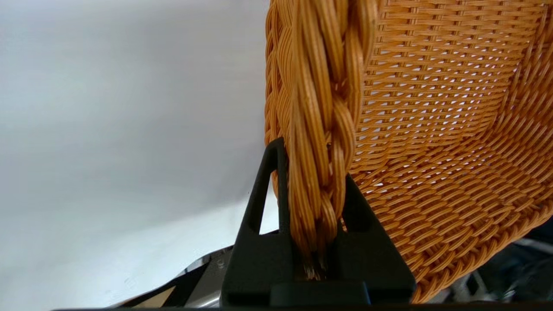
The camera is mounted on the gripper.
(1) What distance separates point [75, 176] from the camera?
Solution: around 19.8 centimetres
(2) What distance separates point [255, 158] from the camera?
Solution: around 27.4 centimetres
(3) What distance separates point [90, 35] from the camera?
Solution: around 16.6 centimetres
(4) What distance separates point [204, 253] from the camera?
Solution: around 29.8 centimetres
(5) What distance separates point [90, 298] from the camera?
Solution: around 25.2 centimetres
